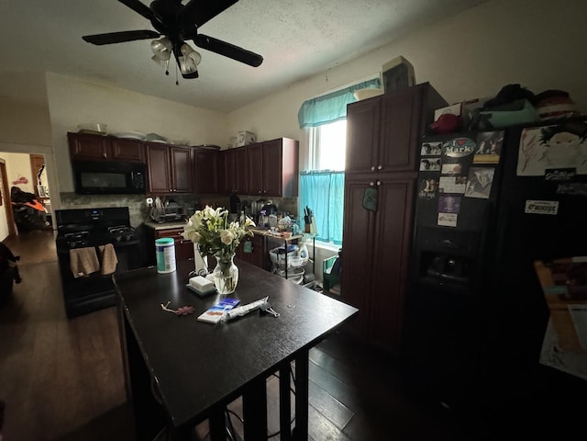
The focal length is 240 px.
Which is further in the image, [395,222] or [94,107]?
[94,107]

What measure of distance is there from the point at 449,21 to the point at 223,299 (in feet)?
9.00

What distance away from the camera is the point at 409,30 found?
2131 millimetres

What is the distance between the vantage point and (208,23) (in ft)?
6.77

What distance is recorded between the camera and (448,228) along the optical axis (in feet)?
4.65

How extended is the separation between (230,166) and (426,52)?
3.01 meters

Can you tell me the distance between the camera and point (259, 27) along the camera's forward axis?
6.87 ft

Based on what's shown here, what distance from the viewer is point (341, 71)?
8.86 feet

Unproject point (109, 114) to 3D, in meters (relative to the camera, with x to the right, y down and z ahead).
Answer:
(-2.63, -1.52, 3.37)

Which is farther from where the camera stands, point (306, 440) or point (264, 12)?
point (264, 12)

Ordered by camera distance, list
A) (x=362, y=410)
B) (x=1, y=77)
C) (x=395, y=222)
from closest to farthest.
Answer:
1. (x=362, y=410)
2. (x=395, y=222)
3. (x=1, y=77)

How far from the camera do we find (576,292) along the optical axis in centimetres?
103

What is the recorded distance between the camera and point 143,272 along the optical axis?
5.05 feet

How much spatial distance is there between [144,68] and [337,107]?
237 cm

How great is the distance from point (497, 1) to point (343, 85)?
1.33m

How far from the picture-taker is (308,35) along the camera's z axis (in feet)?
7.20

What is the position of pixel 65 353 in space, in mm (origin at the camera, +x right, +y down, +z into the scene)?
(-1952, 1135, 2018)

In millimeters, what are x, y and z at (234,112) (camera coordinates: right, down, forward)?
(-1096, -1996, 4363)

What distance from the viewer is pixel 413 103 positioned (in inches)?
65.5

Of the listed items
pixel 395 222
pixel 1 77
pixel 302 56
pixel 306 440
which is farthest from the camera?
pixel 1 77

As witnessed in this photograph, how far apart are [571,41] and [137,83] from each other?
4.39 metres

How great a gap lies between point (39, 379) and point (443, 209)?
3061 millimetres
